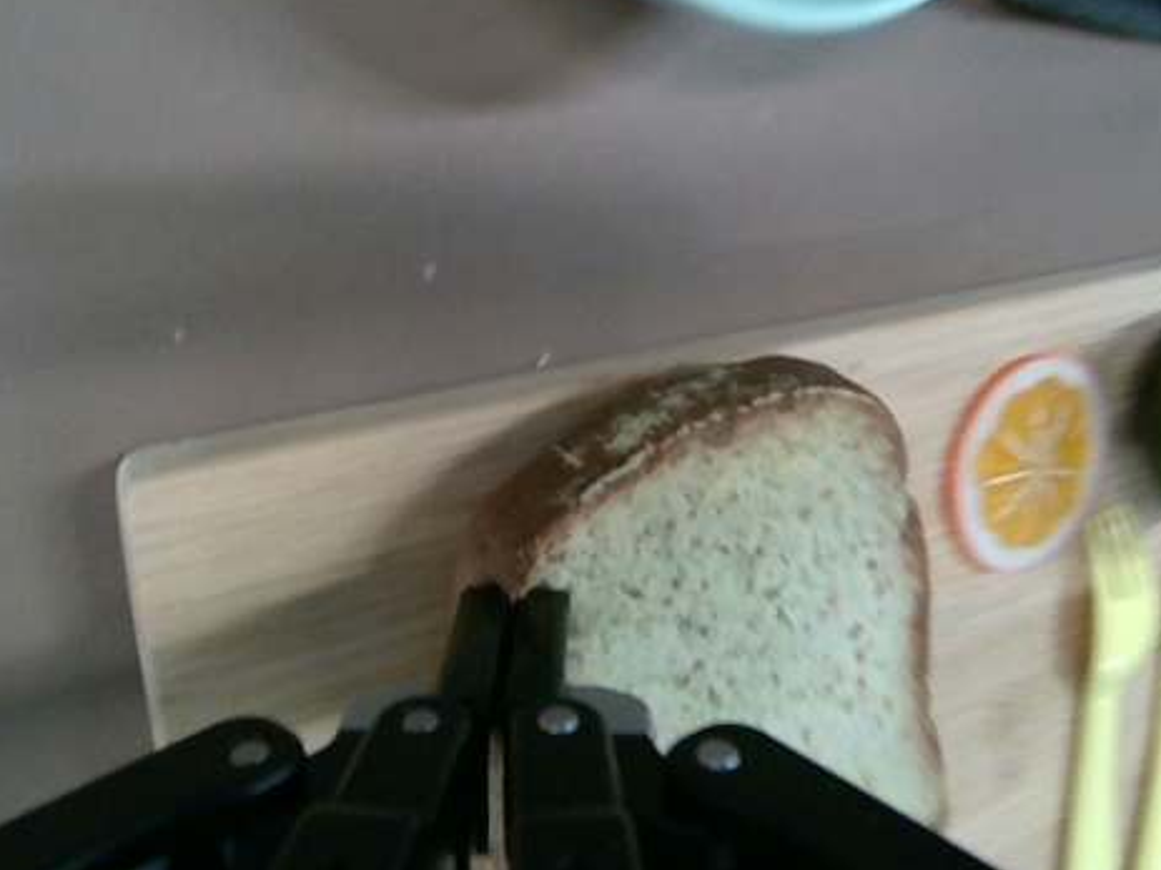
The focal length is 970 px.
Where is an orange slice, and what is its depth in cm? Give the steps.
Location: (1024, 460)
Edges: (997, 569), (1050, 358)
Span in the image = sqrt((1050 - 997)^2 + (569 - 358)^2) = 218 px
True span: about 5.7 cm
Distance from the camera = focal length * true span / span in the image = 970 * 5.7 / 218 = 25.4 cm
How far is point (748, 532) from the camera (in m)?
0.177
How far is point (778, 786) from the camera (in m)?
0.104
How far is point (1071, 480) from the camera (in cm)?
26.0
